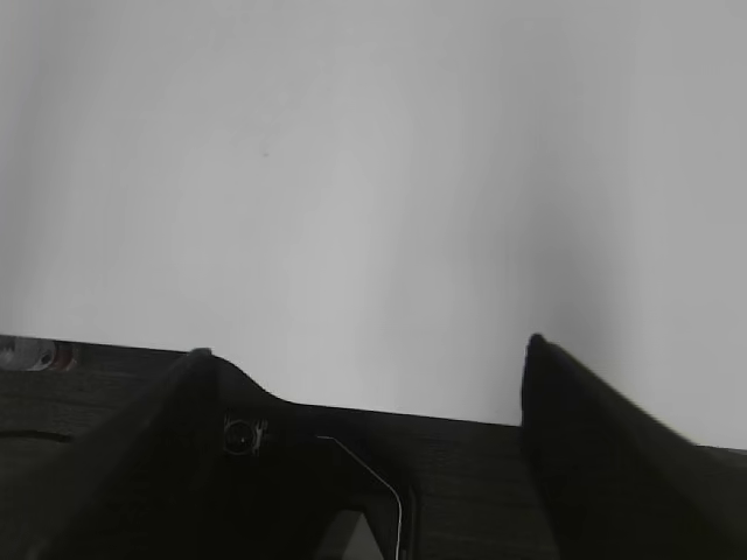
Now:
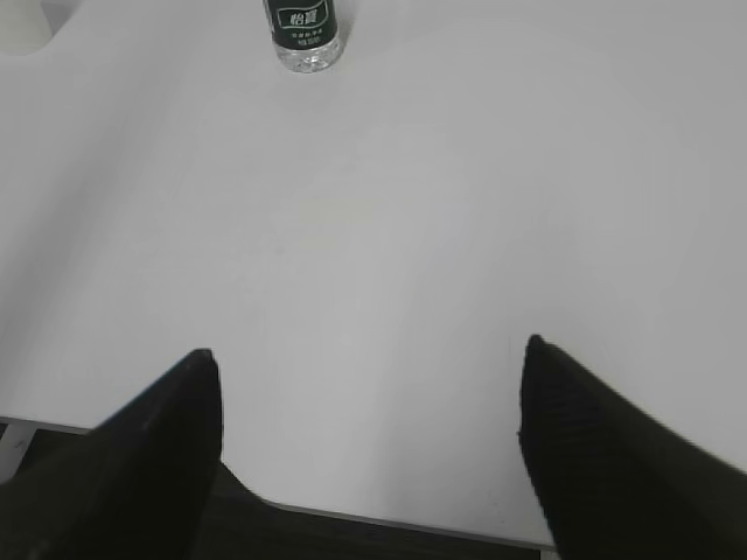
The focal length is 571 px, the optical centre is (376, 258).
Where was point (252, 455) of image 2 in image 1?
[265, 361]
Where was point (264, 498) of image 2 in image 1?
[282, 398]
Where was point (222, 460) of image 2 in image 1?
[237, 366]
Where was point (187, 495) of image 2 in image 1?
on the gripper
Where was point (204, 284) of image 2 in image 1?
[188, 184]
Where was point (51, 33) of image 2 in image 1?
out of view
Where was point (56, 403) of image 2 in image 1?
[67, 319]
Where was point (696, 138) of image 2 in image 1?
out of view
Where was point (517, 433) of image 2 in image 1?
[514, 329]
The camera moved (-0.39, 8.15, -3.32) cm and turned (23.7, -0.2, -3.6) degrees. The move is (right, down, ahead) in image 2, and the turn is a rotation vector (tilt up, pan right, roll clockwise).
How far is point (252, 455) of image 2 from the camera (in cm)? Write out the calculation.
Same point in image 1: (265, 361)
Lens distortion: small
With the camera's turn undone = (265, 361) rotated by (-23.7, 0.2, 3.6) degrees = (231, 632)
Shift in y = 632 - 455 = 177 px
Pixels from centre = 632 - 258 = 374 px
Depth = (focal length × move down - pixels from centre × move ahead) / shift = (571 × 8.15 - 374 × (-3.32)) / 177 = (4653.65 - (-1241.68)) / 177 = 5895.33 / 177 = 33.3 cm
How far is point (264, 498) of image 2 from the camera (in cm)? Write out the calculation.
Same point in image 1: (282, 398)
Lens distortion: small
With the camera's turn undone = (282, 398) rotated by (-23.7, 0.2, 3.6) degrees = (244, 687)
Shift in y = 687 - 498 = 189 px
Pixels from centre = 687 - 258 = 429 px
Depth = (focal length × move down - pixels from centre × move ahead) / shift = (571 × 8.15 - 429 × (-3.32)) / 189 = (4653.65 - (-1424.28)) / 189 = 6077.93 / 189 = 32.2 cm
